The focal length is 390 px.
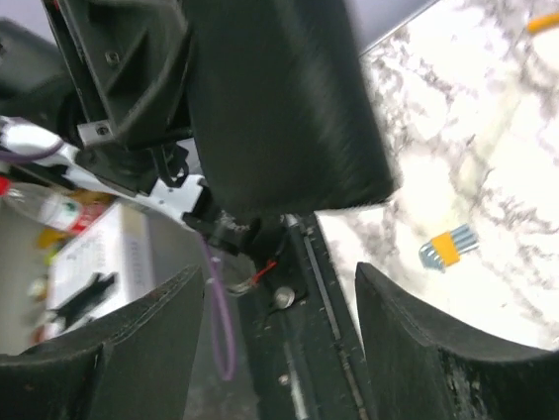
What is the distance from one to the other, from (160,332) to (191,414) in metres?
0.497

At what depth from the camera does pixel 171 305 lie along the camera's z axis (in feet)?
0.345

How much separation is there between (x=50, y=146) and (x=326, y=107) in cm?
39.9

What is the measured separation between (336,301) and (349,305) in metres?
0.021

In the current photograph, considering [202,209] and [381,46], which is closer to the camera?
[202,209]

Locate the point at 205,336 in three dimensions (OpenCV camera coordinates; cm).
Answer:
(-10.7, 18.3, 56.2)

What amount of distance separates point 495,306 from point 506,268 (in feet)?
0.129

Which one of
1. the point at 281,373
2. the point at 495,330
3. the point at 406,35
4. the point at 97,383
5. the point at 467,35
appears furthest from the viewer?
the point at 406,35

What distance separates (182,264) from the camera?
0.659 meters

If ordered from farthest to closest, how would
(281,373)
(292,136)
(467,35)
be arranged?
(467,35)
(281,373)
(292,136)

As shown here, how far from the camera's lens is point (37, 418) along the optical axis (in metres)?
0.055

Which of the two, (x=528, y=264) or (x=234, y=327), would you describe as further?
(x=234, y=327)

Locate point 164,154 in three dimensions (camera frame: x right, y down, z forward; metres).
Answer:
(-0.084, -0.041, 0.290)

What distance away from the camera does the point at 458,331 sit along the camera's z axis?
7.7 cm

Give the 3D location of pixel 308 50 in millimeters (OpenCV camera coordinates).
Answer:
(6, -32, 79)

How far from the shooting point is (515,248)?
37.5cm

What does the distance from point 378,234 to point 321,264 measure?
0.088 m

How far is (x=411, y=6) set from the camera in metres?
0.626

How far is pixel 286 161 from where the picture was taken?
94 millimetres

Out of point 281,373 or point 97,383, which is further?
point 281,373

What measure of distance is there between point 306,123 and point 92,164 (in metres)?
0.287

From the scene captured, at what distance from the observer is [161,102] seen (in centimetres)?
16.0

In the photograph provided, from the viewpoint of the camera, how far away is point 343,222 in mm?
509
